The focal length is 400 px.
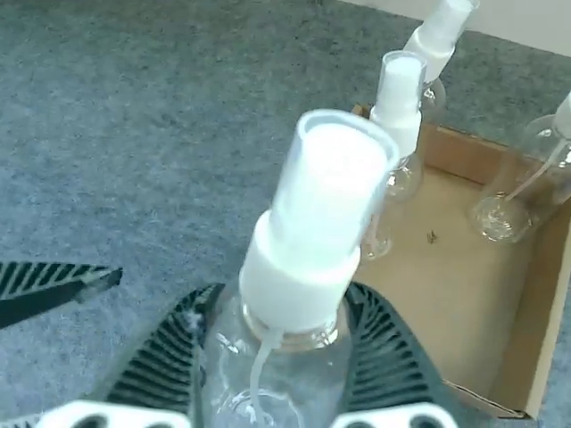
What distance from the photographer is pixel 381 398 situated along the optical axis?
8.0 cm

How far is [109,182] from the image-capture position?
316 mm

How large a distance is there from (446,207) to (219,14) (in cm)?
28.7

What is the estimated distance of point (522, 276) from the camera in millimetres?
260

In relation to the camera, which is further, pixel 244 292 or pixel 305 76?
pixel 305 76

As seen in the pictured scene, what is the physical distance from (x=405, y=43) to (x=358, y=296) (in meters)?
0.320

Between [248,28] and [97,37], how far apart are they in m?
0.150

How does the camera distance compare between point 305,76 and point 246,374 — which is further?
point 305,76

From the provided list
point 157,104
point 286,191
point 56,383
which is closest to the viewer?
point 286,191

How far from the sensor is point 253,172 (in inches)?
12.26

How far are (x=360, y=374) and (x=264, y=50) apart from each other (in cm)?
34.3

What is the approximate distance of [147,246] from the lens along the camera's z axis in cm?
28.9

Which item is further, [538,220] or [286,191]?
[538,220]

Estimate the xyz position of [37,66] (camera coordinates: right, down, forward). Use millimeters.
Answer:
(-247, -141, 383)

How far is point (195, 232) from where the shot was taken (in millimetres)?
291

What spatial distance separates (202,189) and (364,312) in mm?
227

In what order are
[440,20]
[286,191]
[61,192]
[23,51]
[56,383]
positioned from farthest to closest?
[23,51]
[61,192]
[56,383]
[440,20]
[286,191]

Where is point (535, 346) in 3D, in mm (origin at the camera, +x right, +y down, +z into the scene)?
(124, 68, 209)

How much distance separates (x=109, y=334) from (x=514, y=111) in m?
0.340

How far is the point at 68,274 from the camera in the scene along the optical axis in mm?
141

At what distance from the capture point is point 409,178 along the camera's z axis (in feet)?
0.647

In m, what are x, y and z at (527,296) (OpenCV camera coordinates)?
(0.141, 0.050, 0.246)

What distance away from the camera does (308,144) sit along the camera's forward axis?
8.0cm
